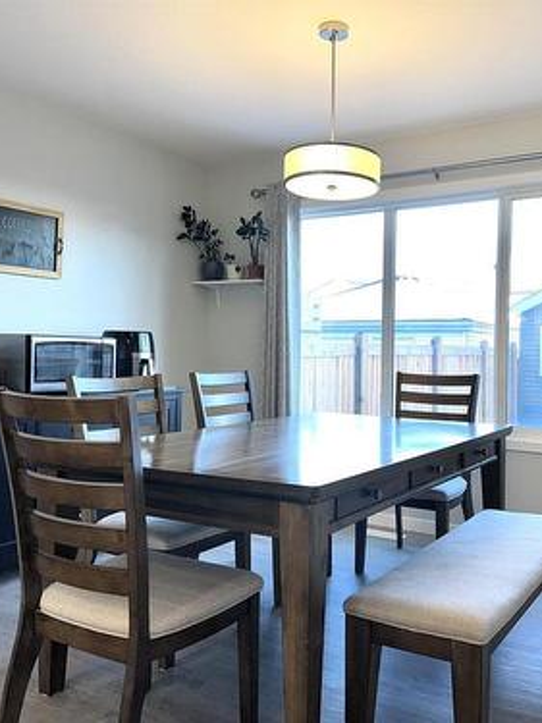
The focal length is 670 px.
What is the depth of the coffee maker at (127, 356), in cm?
375.8
